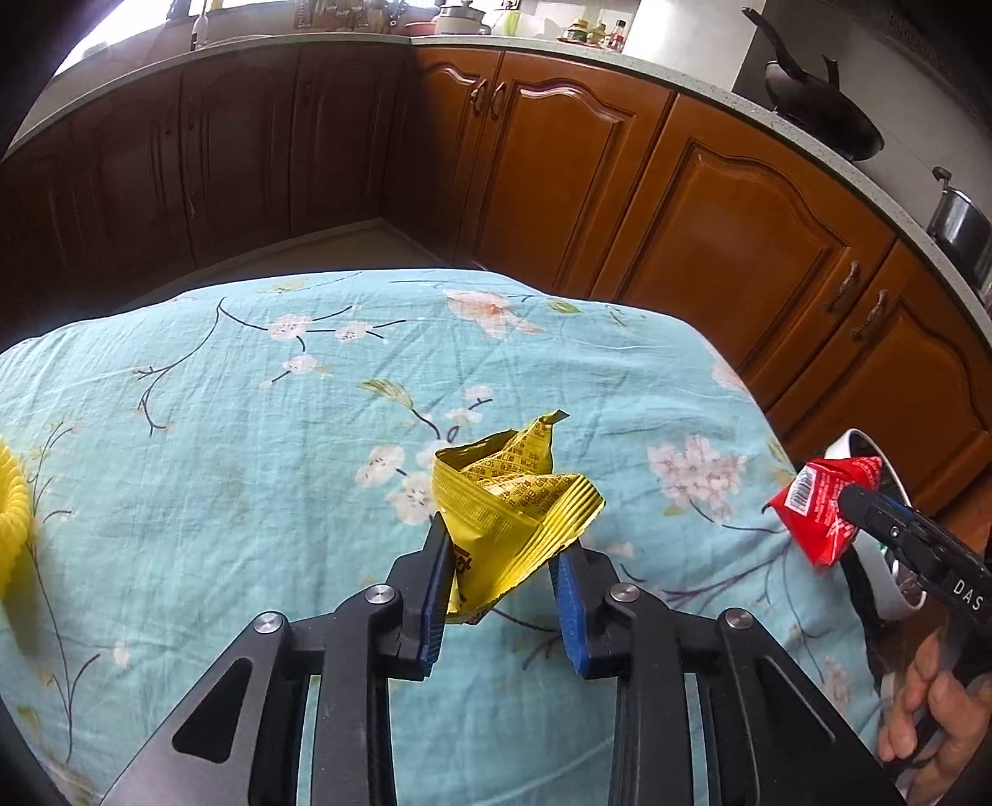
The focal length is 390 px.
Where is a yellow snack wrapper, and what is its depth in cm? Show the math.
Position in the image: (508, 513)
Endpoints: (451, 537), (595, 489)
Apparent span = √((595 − 451)² + (537 − 489)²) = 152 px
True span ≈ 4.3 cm
Distance = focal length × true span / apparent span = 390 × 4.3 / 152 = 11.0 cm
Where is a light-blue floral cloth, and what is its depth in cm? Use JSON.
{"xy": [225, 451], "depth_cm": 13.5}
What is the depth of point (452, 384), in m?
0.193
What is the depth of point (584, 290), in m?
0.789
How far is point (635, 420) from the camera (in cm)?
21.2
